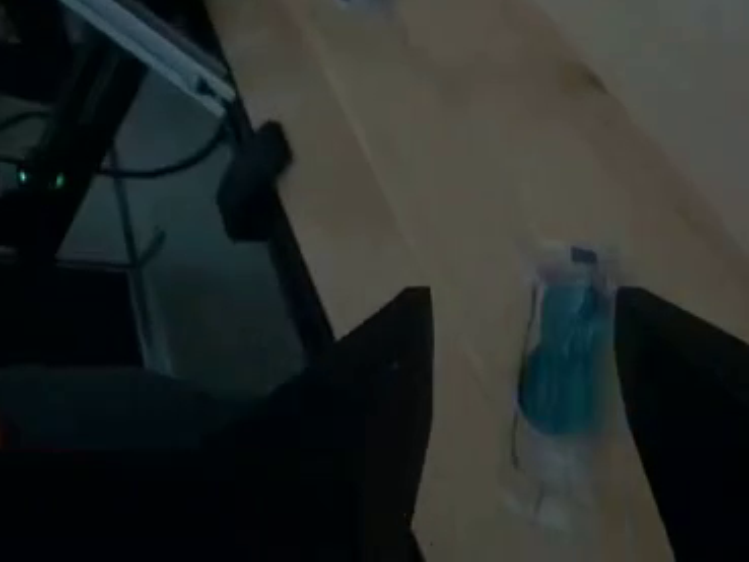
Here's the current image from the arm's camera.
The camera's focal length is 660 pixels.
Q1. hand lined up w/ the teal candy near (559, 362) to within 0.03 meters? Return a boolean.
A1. False

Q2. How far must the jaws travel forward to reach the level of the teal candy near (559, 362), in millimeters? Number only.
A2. 62

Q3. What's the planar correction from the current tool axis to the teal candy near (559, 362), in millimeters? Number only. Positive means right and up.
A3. 15, -53

